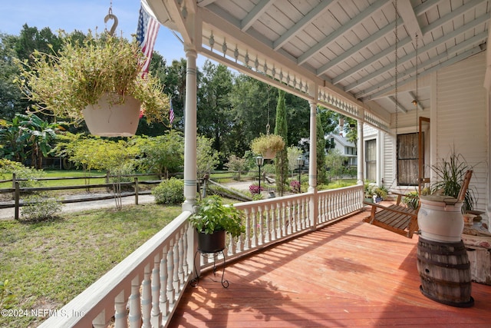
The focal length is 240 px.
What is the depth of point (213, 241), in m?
2.287
